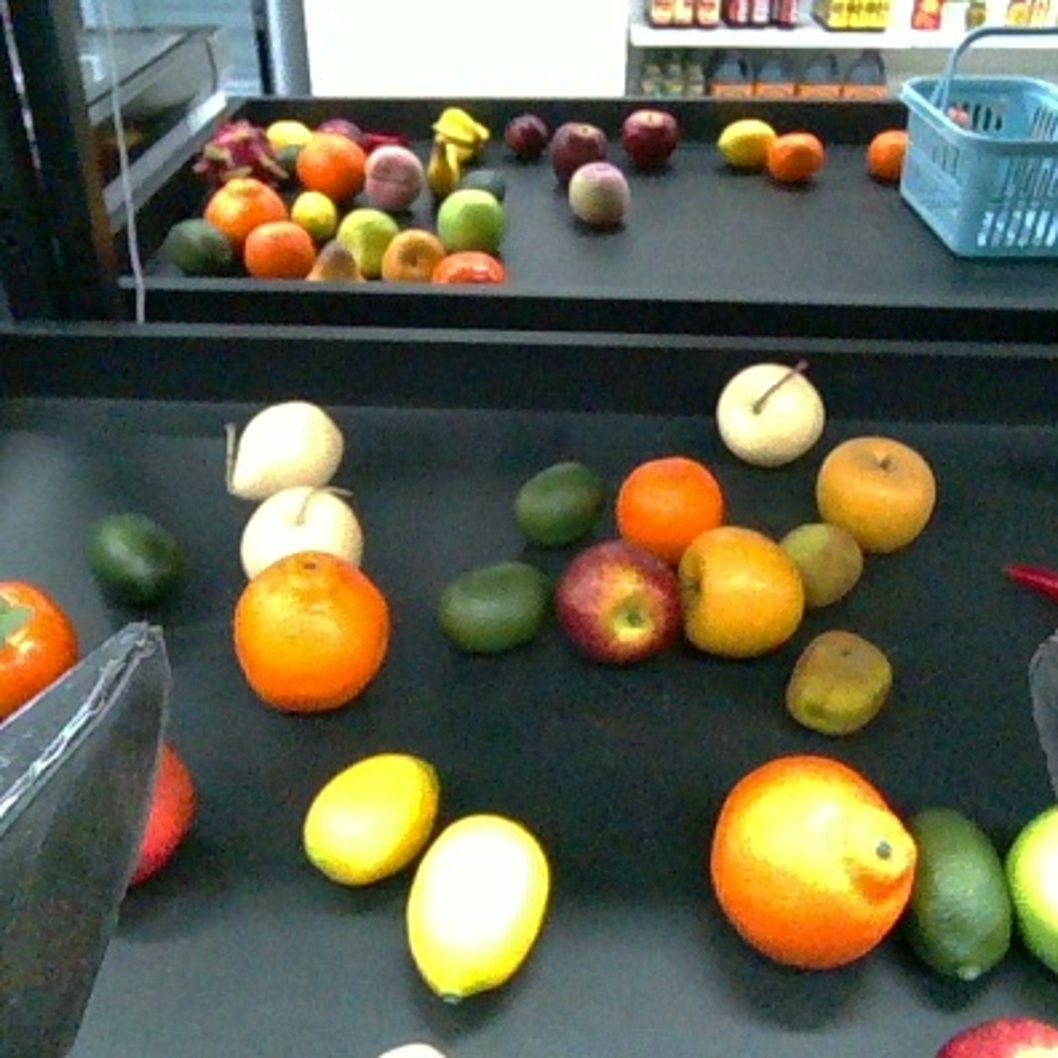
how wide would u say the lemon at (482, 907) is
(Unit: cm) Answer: 6.9 centimeters
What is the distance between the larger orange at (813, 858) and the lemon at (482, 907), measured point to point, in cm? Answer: 16.0 centimeters
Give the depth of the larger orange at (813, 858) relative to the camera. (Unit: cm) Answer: 50.2 centimeters
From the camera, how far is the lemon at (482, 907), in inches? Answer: 20.1 inches
